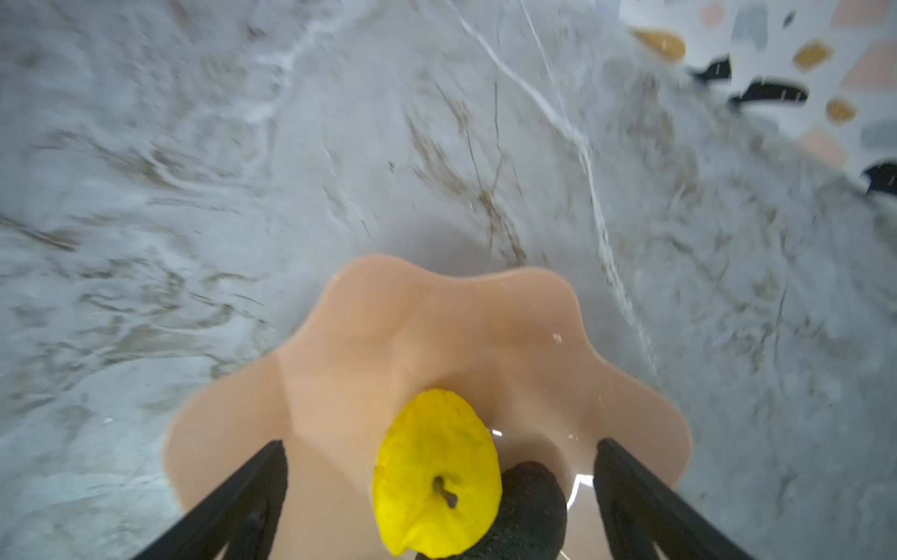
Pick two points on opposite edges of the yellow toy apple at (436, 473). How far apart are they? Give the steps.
Real size ≈ 5.7 cm
Opposite edges: (374, 473), (500, 473)
Apparent size = 500 − 374 = 126 px
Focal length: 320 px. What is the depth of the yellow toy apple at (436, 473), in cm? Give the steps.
Depth = focal length × real size ÷ apparent size = 320 × 5.7 ÷ 126 = 14.5 cm
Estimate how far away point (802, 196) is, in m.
0.29
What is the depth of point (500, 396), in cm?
19.9
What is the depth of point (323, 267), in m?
0.21
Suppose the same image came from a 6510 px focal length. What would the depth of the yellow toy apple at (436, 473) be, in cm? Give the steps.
Depth = focal length × real size ÷ apparent size = 6510 × 5.7 ÷ 126 = 294.5 cm
